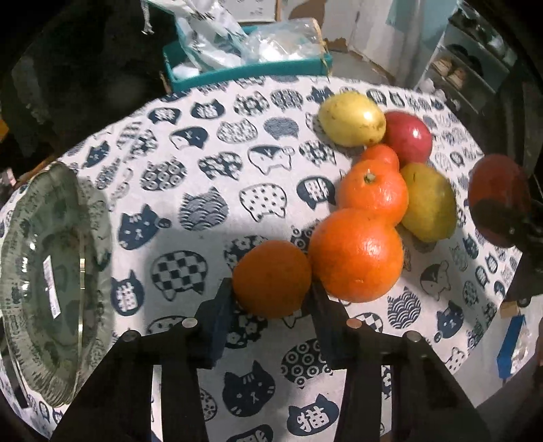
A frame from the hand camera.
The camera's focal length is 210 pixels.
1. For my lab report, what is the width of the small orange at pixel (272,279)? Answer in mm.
Around 40 millimeters across.
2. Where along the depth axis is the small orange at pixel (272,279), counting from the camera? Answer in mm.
Looks like 100 millimeters.
